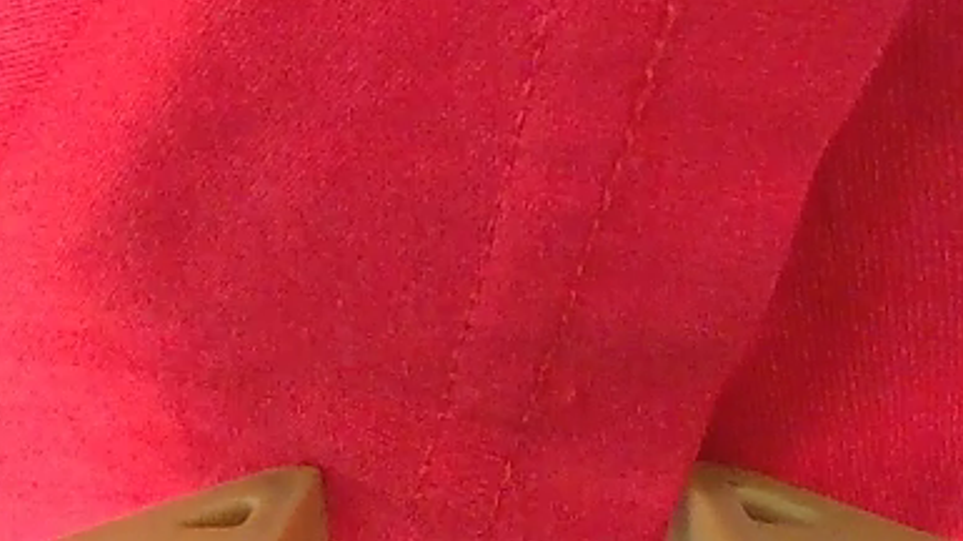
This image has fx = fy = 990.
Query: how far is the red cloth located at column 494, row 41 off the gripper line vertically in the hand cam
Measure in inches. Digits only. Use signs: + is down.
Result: -1.8
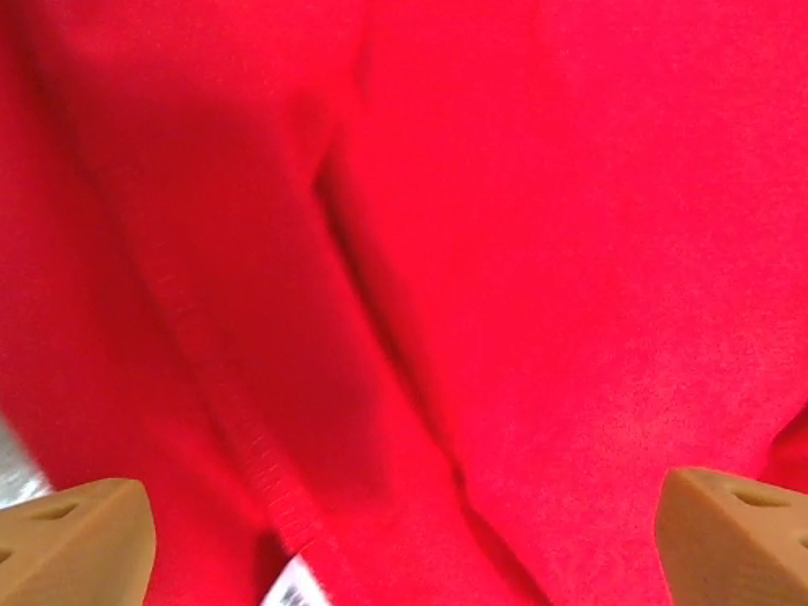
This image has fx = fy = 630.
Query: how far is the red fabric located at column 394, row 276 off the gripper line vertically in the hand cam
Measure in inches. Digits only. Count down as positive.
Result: -0.4
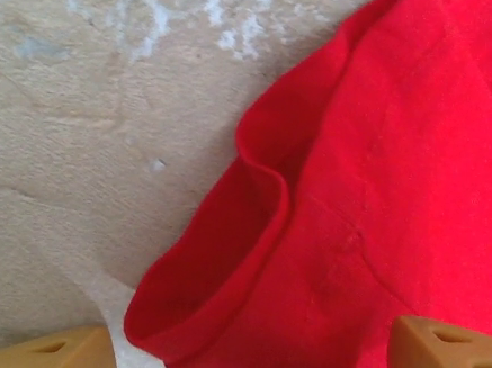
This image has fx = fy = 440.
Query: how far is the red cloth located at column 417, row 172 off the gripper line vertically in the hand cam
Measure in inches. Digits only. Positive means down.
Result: -0.9
